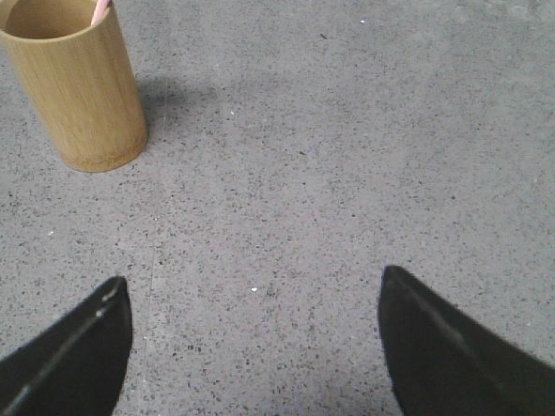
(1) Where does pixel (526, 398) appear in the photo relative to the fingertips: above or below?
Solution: Below.
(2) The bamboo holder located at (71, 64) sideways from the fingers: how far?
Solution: 4.8 in to the left.
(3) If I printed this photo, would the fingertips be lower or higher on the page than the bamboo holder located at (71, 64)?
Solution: Lower.
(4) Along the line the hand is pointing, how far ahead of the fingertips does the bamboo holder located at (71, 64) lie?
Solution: Roughly 8.2 in.
